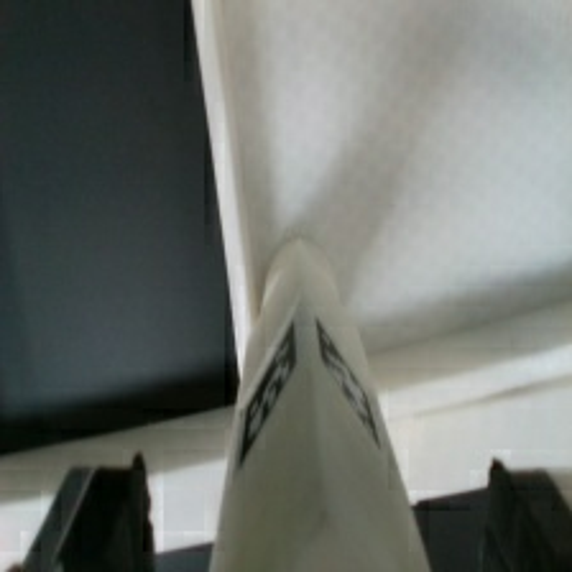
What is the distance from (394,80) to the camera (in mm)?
171

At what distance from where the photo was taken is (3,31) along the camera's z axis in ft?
0.55

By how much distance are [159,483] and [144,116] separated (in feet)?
0.29

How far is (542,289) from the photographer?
18.3 cm

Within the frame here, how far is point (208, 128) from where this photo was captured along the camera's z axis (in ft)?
0.57

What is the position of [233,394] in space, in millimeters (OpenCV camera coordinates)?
(-27, 30, 191)

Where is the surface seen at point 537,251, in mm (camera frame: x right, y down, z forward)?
(110, -8, 181)

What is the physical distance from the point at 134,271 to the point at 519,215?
0.17m

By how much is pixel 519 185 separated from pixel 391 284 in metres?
0.06

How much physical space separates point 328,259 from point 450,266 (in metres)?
0.06

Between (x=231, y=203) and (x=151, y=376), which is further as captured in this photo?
(x=151, y=376)

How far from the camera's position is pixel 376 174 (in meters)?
0.18

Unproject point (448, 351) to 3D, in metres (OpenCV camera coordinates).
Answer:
(0.069, 0.017, 0.178)

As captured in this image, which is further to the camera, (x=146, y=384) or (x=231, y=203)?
(x=146, y=384)

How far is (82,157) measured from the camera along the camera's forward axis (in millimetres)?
176

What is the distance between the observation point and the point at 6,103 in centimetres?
17.2

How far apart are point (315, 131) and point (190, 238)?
0.06 meters

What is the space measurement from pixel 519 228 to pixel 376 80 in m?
0.07

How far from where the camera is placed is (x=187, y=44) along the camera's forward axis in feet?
0.56

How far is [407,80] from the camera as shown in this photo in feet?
0.56
